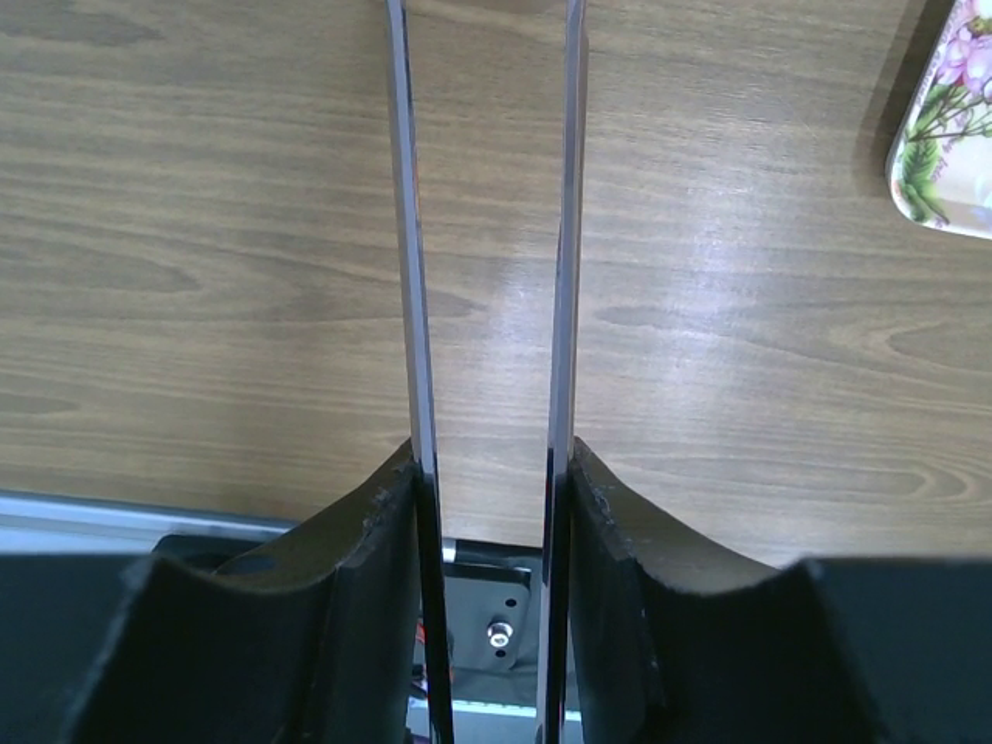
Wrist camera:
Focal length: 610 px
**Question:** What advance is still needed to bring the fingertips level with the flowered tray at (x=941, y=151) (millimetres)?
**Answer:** About 137 millimetres

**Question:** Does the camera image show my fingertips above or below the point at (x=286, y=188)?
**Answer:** Below

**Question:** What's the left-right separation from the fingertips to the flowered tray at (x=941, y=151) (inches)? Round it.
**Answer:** Right: 7 inches

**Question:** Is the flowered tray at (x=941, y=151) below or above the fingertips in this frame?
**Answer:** Above

